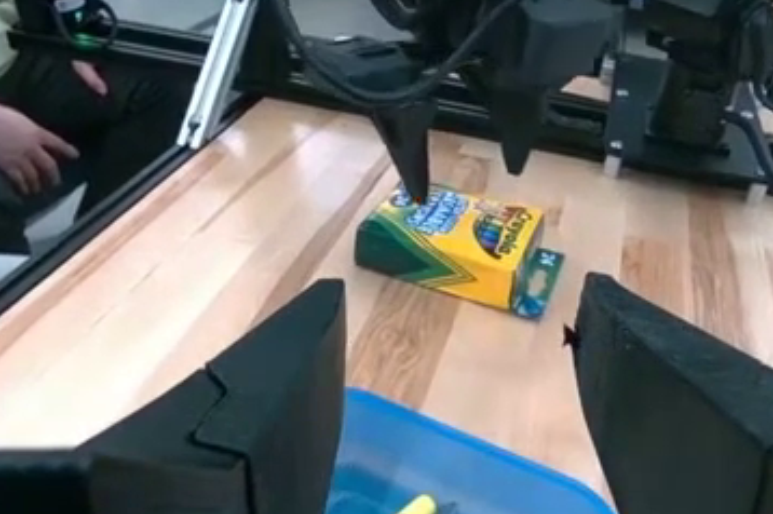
estimated depth of the yellow-green crayon box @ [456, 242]:
15.9 in.
